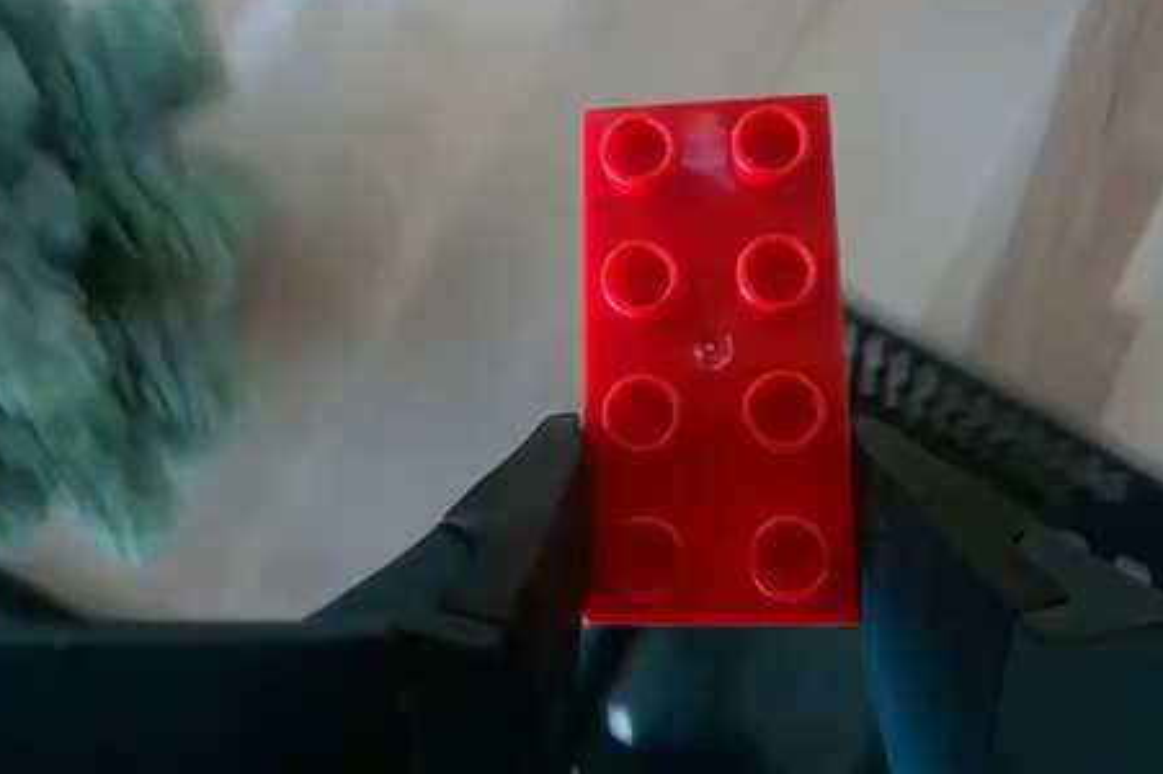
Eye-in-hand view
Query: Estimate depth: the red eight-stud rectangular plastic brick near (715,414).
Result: 9.4 cm
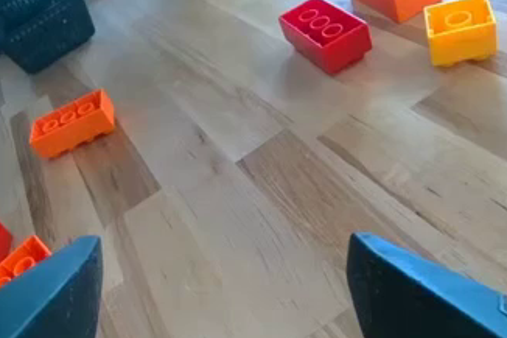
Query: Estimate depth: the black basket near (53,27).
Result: 51.9 cm
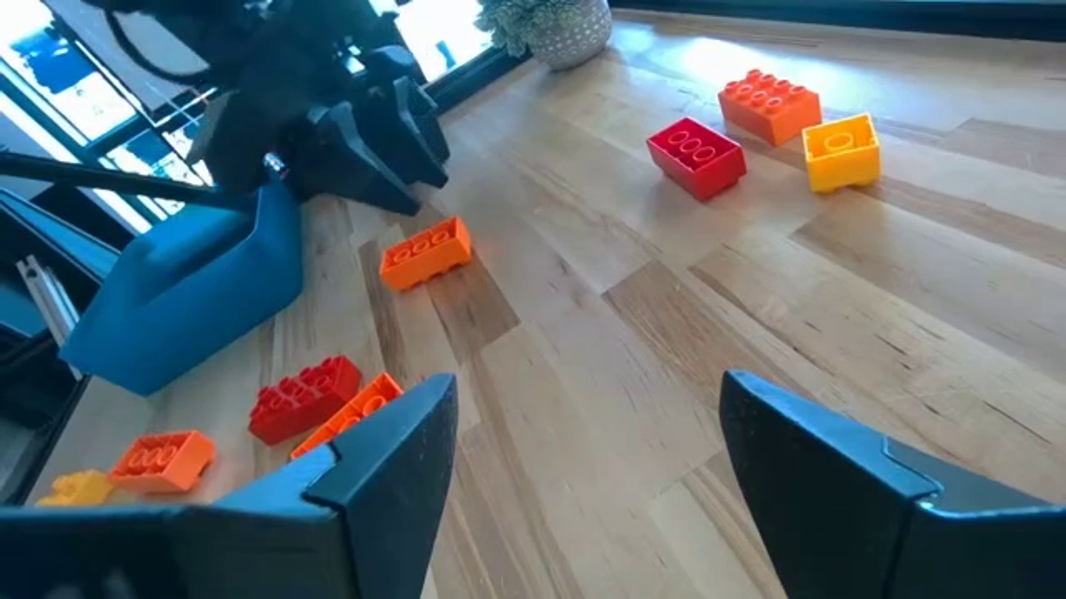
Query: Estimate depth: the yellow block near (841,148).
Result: 26.9 cm
